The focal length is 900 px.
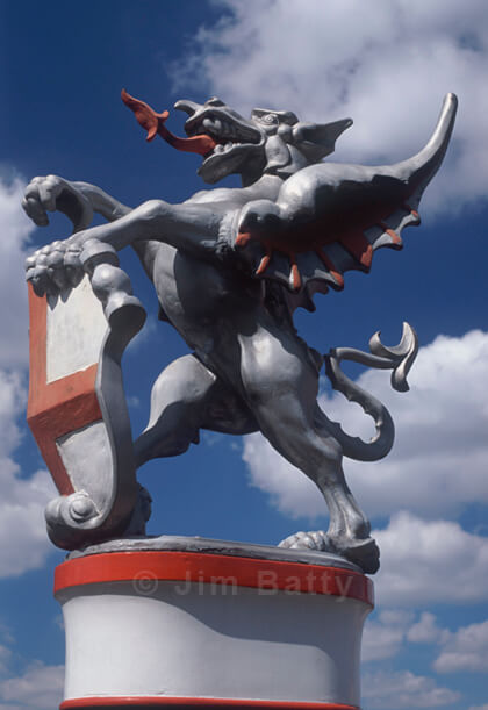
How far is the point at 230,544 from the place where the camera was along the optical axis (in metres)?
4.01

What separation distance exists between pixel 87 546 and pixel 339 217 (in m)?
2.11

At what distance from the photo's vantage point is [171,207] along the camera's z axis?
4.38m

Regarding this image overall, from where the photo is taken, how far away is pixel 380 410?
5262mm

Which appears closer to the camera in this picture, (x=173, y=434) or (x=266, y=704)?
(x=266, y=704)

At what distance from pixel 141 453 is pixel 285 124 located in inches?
82.1

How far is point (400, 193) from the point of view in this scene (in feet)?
16.3

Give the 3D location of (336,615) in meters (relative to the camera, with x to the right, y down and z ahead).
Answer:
(0.43, 1.23, 4.25)

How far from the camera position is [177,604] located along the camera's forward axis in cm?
383

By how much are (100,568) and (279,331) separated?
152cm

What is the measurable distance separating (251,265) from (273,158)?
85 centimetres

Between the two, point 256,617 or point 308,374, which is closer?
point 256,617

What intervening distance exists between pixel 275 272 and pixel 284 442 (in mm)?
858

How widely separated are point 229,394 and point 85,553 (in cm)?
125

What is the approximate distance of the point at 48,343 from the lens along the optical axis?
4375mm

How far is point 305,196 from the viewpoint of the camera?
15.0 feet

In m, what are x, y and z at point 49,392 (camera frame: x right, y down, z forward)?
(-0.92, 0.18, 4.26)

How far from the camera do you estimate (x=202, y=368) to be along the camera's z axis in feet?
15.9

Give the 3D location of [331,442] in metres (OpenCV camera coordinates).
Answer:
(0.45, 0.45, 4.66)

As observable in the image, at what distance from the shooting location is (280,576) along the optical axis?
4.04 m
